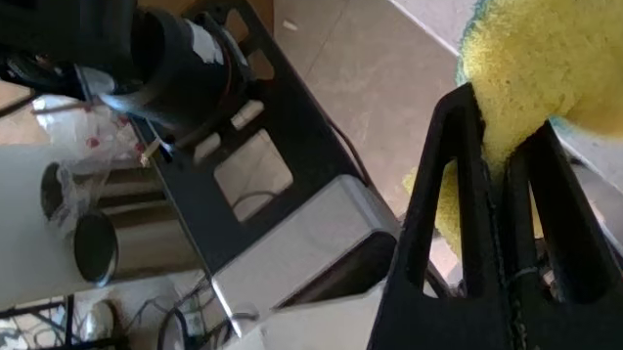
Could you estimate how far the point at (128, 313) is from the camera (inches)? 92.2 inches
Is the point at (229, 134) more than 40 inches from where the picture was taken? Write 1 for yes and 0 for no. 0
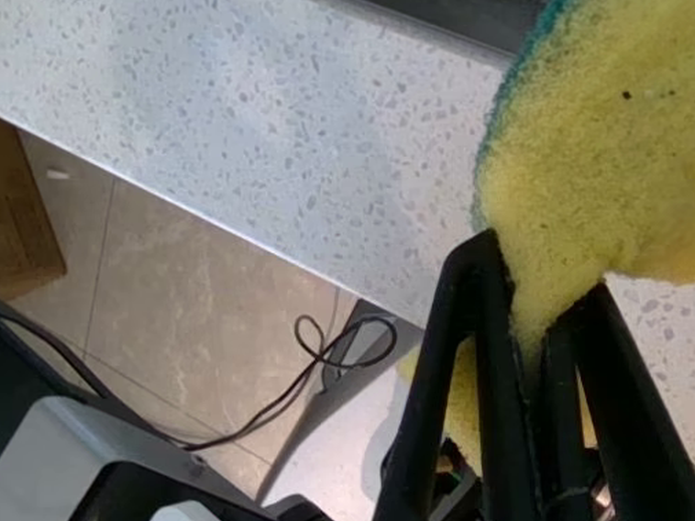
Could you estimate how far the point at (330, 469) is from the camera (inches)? 45.3 inches
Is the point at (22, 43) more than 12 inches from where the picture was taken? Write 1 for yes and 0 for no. 1
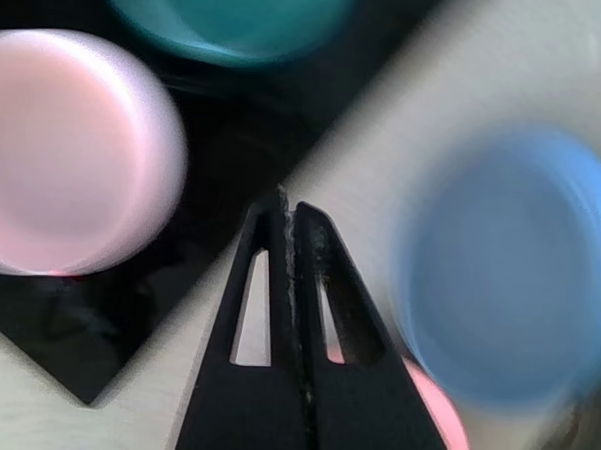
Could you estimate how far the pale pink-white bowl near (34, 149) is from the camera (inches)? 11.3 inches
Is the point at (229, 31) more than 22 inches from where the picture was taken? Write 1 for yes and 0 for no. 0
